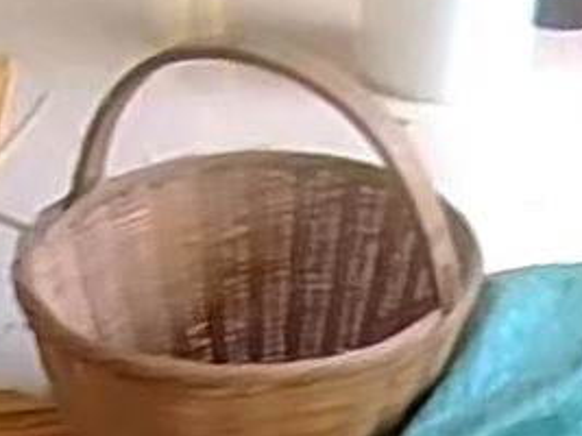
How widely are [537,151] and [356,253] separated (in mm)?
1069

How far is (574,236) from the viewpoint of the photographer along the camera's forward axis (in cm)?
246.4

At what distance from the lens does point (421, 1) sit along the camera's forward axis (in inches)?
96.10

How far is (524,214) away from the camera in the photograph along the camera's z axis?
2.59 meters

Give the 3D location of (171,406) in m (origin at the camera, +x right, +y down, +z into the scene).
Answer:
(-0.107, 0.168, 1.389)

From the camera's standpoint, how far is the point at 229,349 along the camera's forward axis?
66.31 inches

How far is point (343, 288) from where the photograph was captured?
166.6 centimetres

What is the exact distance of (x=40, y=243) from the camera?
144.1 cm

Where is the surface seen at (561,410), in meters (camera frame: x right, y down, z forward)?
(0.234, 0.167, 1.365)

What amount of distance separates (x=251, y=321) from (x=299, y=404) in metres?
0.28

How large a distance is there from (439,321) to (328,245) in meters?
0.33

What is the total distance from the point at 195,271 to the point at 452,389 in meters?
0.36

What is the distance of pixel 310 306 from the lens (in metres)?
1.69

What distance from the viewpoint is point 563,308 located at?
1.50 m

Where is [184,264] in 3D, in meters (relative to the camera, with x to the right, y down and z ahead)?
(-0.112, 0.049, 1.623)

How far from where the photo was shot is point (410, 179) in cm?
130.3

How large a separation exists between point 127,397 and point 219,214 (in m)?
0.30
